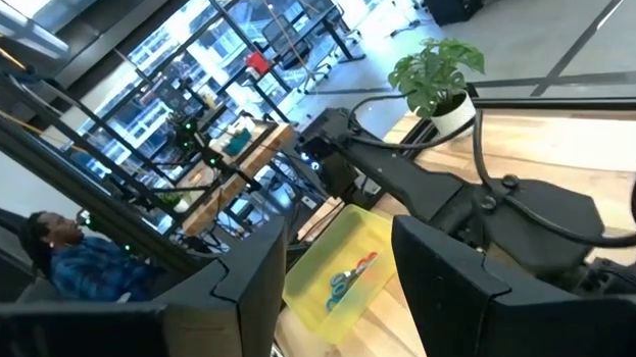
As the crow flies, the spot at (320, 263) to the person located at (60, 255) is 167 cm.
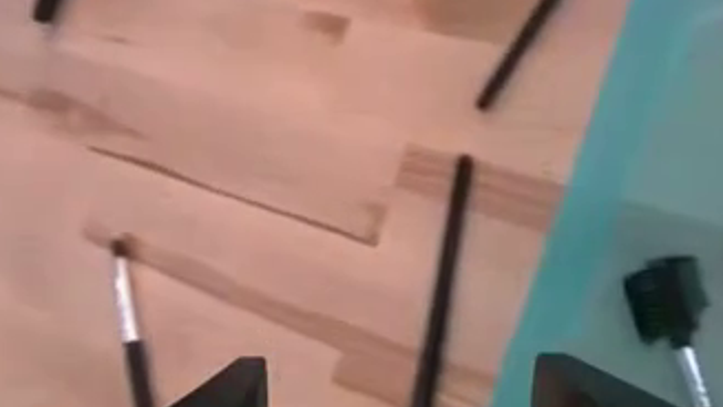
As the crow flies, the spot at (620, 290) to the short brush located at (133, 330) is 22 cm.
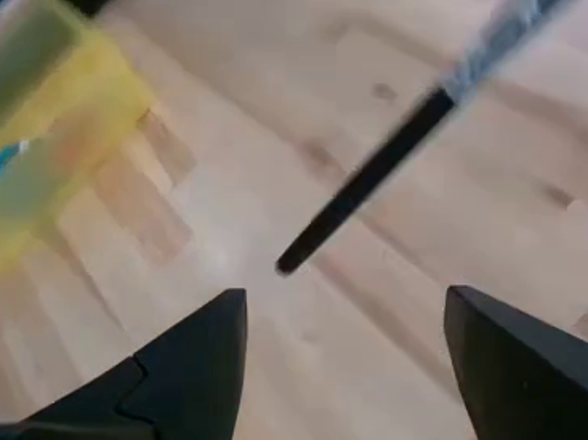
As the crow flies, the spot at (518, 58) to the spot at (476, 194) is 10 cm.
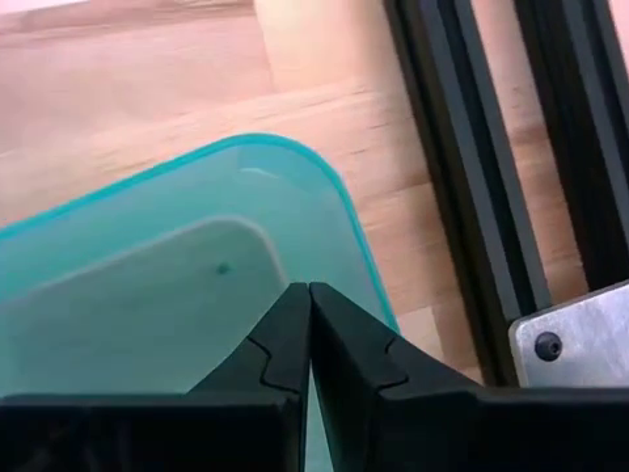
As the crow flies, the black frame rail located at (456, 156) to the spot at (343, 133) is 4 cm.
